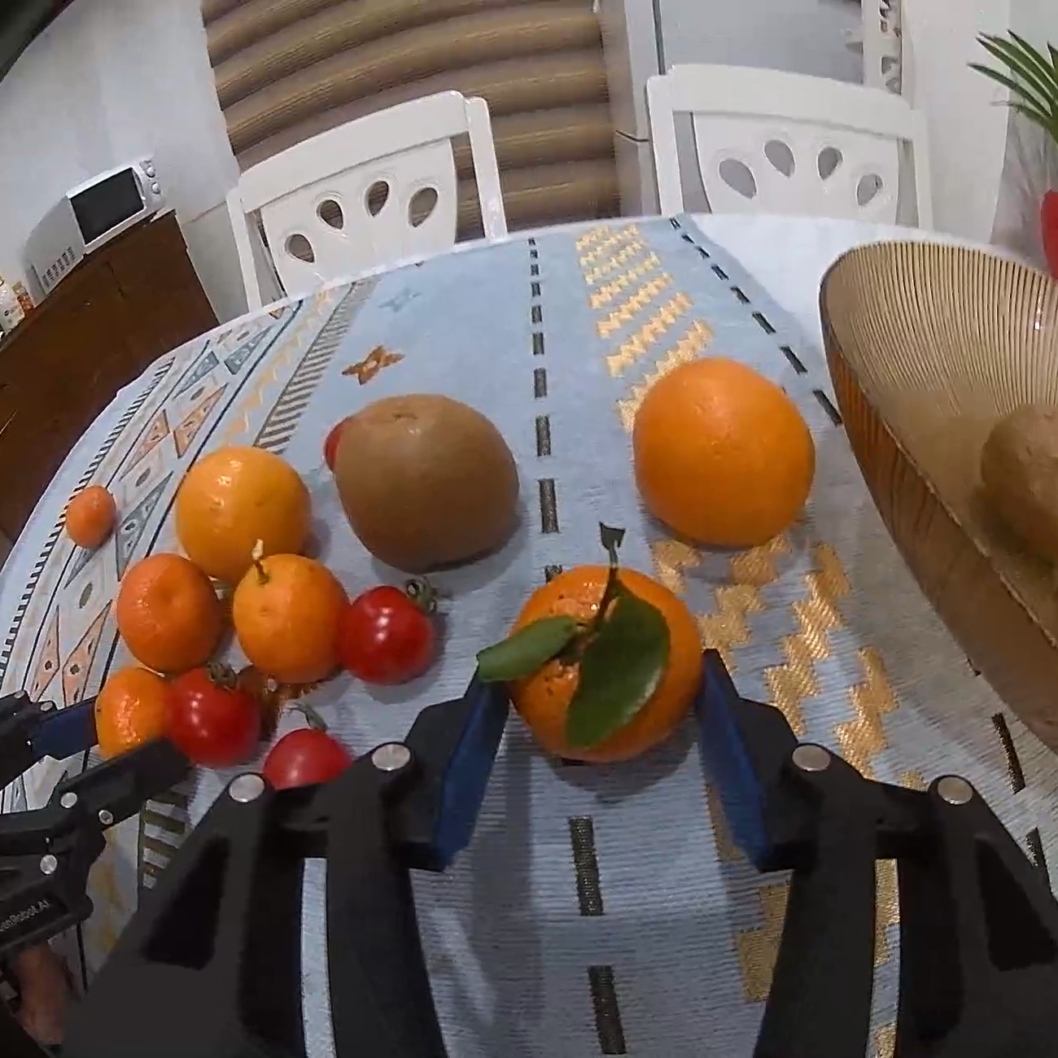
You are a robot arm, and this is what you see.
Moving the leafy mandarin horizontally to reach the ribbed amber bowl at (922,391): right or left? right
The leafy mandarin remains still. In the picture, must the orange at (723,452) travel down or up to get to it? down
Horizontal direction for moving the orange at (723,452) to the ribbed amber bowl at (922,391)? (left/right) right
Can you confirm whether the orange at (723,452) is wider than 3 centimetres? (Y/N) Y
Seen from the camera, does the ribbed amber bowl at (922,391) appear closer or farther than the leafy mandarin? farther
